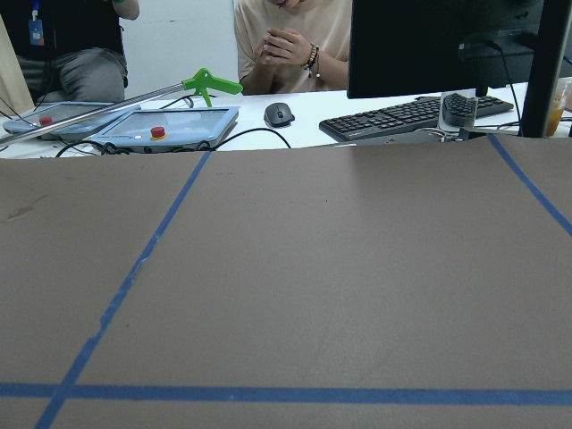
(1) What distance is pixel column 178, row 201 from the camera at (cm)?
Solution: 48.6
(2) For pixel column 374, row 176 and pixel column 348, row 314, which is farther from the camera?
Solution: pixel column 374, row 176
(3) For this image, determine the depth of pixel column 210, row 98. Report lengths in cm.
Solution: 117.9
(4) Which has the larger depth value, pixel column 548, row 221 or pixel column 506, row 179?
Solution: pixel column 506, row 179
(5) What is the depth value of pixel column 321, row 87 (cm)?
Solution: 125.6
